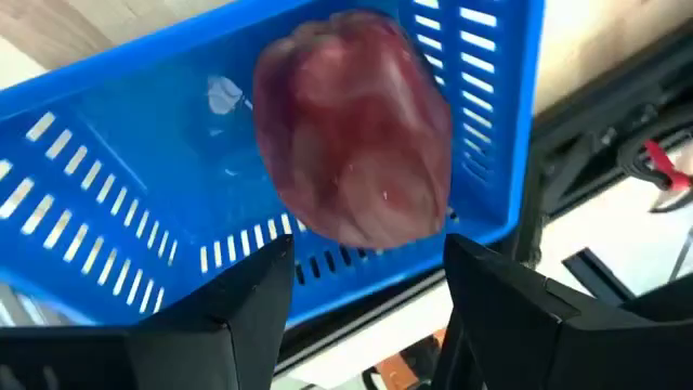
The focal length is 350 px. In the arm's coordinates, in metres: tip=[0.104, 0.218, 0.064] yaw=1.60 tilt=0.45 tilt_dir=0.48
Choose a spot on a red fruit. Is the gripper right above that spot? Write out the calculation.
Red fruit: pixel (357, 141)
Going straight down, the gripper lands at: (338, 127)
Offset right in the image ≈ -0.003 m
Offset up in the image ≈ 0.028 m (measured parallel to the ground, though from here the point appears below the landing spot)
Image right, in the arm's axes = (cos(yaw), sin(yaw)) = (cos(1.60), sin(1.60)) = (-0.029, 1.000)
Image up, in the arm's axes = (-sin(yaw), cos(yaw)) = (-1.000, -0.029)
Move = offset right × image right + offset up × image up = -0.003 × (-0.029, 1.000) + 0.028 × (-1.000, -0.029) = (-0.028, -0.004) m
New position = tip + move = (0.104, 0.218) + (-0.028, -0.004) = (0.076, 0.214) m
Length of the move = √((-0.028)² + (-0.004)²) = 0.028 m
Lined up (within 0.02 m)? 0.028 ≥ 0.02, so no
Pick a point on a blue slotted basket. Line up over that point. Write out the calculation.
Blue slotted basket: pixel (97, 152)
Going straight down, the gripper lands at: (338, 127)
Offset right in the image ≈ -0.097 m
Offset up in the image ≈ 0.007 m (measured parallel to the ground, though from here the point appears below the landing spot)
Image right, in the arm's axes = (cos(yaw), sin(yaw)) = (cos(1.60), sin(1.60)) = (-0.029, 1.000)
Image up, in the arm's axes = (-sin(yaw), cos(yaw)) = (-1.000, -0.029)
Move = offset right × image right + offset up × image up = -0.097 × (-0.029, 1.000) + 0.007 × (-1.000, -0.029) = (-0.004, -0.097) m
New position = tip + move = (0.104, 0.218) + (-0.004, -0.097) = (0.100, 0.121) m
Length of the move = √((-0.004)² + (-0.097)²) = 0.097 m
Lined up before moving (within 0.02 m)? 0.097 ≥ 0.02, so no
